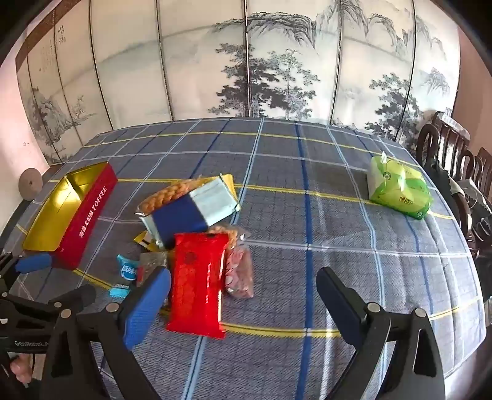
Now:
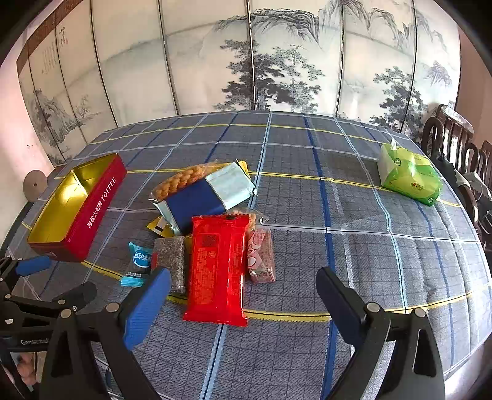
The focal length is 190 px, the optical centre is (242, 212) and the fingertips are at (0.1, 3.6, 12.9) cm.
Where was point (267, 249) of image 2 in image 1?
[244, 269]
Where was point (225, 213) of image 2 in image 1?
[206, 230]
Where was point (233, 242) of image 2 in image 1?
[213, 260]
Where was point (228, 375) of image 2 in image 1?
[207, 382]
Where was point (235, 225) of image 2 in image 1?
[215, 243]
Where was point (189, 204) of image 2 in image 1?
[173, 220]
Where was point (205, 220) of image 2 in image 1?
[187, 237]
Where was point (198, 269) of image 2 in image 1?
[180, 284]
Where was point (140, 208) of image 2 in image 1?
[128, 219]
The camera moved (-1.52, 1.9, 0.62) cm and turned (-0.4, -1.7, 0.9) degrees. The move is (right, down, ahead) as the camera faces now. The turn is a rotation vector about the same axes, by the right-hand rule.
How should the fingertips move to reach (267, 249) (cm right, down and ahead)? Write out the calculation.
In image 1: (244, 269)
Lens distortion: small
Corrected for the turn = (244, 269) rotated by (0.4, 1.7, -0.9) degrees = (251, 268)
Disparity in y = 268 - 249 = 19 px
Pixels from centre = 268 - 212 = 56 px
Depth = (focal length * move down - pixels from centre * move ahead) / disparity = (190 * 1.9 - 56 * 0.62) / 19 = (361 - 34.72) / 19 = 326.28 / 19 = 17.2 cm
Right of the camera = (x - centre x) * depth / focal length = (267 - 242) * 17.2 / 190 = 2.3 cm
Down from the camera = (y - centre y) * depth / focal length = (249 - 212) * 17.2 / 190 = 3.3 cm
From the fingertips = (right, down, depth) - fingertips = (2.3, 3.3, 17.2) - (0.1, 3.6, 12.9) = (2.2, -0.3, 4.3) cm
If I closed now, would that point be between the fingertips? no
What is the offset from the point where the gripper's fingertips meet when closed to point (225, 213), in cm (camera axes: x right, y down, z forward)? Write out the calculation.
In image 1: (206, 230)
Lens distortion: small
Corrected for the turn = (206, 230) rotated by (0.4, 1.7, -0.9) degrees = (212, 229)
Disparity in y = 229 - 213 = 16 px
Pixels from centre = 229 - 212 = 17 px
Depth = (focal length * move down - pixels from centre * move ahead) / disparity = (190 * 1.9 - 17 * 0.62) / 16 = (361 - 10.54) / 16 = 350.46 / 16 = 21.9 cm
Right of the camera = (x - centre x) * depth / focal length = (225 - 242) * 21.9 / 190 = -2.0 cm
Down from the camera = (y - centre y) * depth / focal length = (213 - 212) * 21.9 / 190 = 0.1 cm
From the fingertips = (right, down, depth) - fingertips = (-2.0, 0.1, 21.9) - (0.1, 3.6, 12.9) = (-2.1, -3.5, 9.0) cm
If I closed now, would that point be between the fingertips? no
